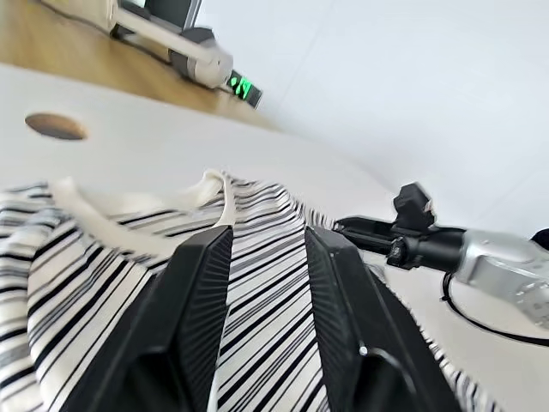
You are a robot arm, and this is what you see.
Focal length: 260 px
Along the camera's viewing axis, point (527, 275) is 24 cm out.
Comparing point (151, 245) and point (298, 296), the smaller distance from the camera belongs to point (151, 245).
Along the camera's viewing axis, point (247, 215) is 28 cm out.
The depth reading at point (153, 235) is 20 cm.
